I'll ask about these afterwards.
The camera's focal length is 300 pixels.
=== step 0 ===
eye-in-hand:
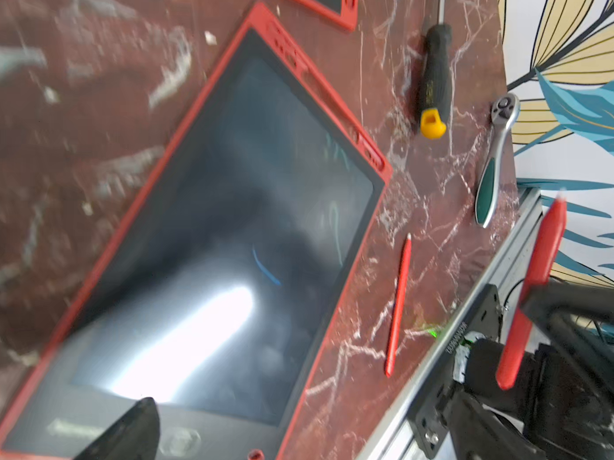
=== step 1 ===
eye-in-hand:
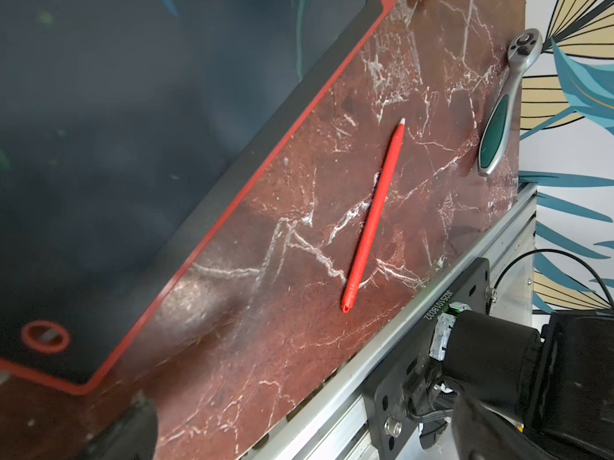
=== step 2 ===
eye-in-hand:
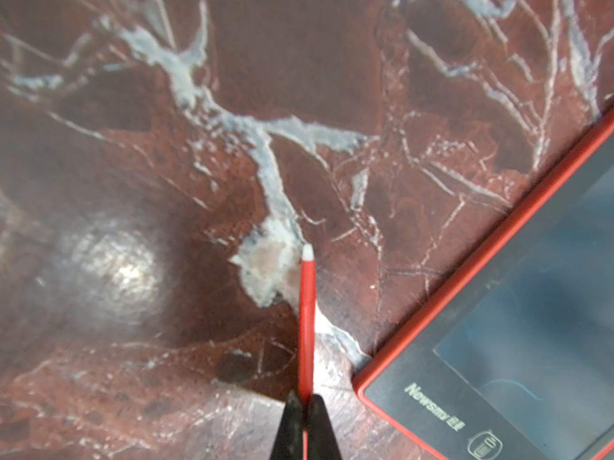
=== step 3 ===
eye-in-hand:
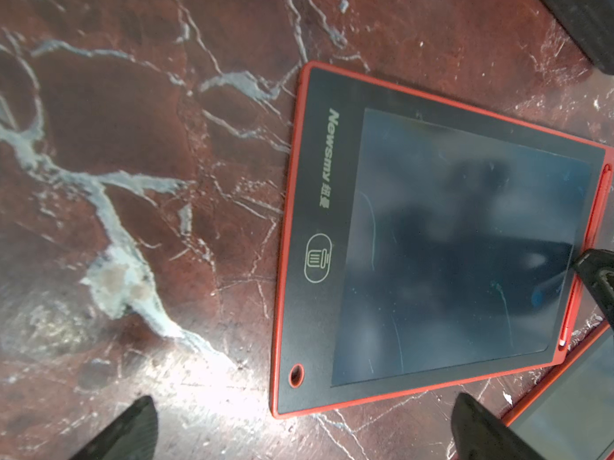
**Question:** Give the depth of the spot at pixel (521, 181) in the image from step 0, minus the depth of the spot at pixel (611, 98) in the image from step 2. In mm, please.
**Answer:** 412 millimetres

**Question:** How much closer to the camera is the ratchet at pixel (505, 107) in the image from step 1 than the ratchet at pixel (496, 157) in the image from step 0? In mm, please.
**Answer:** 65 millimetres

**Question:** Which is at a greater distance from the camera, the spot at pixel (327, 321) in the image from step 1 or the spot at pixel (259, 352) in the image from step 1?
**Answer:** the spot at pixel (327, 321) in the image from step 1

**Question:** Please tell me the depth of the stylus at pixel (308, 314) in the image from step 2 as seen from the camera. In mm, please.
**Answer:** 83 millimetres

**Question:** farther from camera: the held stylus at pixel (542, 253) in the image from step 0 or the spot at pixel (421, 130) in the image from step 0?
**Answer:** the spot at pixel (421, 130) in the image from step 0

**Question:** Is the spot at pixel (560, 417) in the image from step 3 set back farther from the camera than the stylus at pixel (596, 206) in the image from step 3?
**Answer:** yes

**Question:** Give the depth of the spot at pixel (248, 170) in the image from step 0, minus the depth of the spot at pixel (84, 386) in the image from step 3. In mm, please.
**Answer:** 59 millimetres

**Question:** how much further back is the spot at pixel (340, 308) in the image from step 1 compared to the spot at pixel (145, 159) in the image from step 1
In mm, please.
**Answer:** 77 millimetres

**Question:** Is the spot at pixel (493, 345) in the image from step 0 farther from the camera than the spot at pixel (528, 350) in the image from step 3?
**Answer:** yes

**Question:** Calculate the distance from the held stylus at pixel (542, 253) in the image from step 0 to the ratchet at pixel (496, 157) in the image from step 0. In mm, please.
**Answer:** 236 millimetres

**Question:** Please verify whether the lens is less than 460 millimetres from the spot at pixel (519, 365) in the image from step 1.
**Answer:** yes

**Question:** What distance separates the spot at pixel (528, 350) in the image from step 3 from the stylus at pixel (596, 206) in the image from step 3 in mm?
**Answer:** 100 millimetres

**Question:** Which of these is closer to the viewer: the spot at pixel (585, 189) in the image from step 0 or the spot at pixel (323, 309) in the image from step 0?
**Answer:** the spot at pixel (323, 309) in the image from step 0

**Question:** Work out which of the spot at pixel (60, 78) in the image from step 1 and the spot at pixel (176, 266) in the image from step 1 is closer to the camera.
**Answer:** the spot at pixel (60, 78) in the image from step 1

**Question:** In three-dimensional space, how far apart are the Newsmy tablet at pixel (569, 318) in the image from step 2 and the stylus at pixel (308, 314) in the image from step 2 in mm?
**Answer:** 103 millimetres

